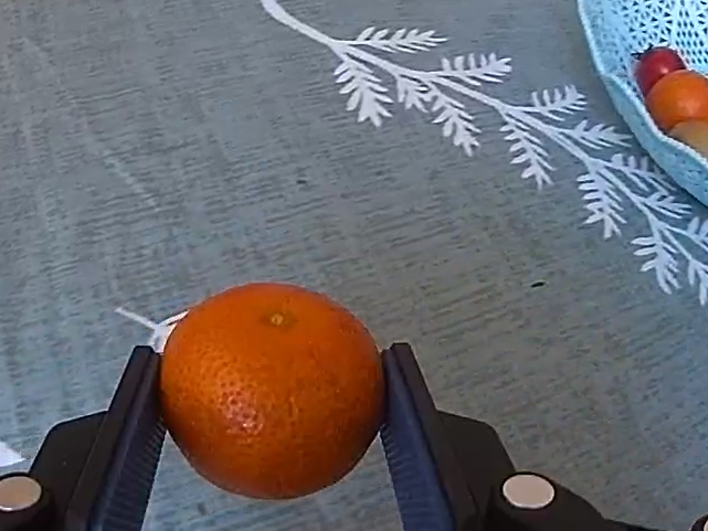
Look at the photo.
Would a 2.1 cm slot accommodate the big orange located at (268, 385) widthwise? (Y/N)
N
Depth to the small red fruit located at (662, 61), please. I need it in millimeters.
285 mm
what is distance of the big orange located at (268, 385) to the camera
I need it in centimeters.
10.1 cm
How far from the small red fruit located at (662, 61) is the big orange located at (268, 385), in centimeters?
28.0 cm
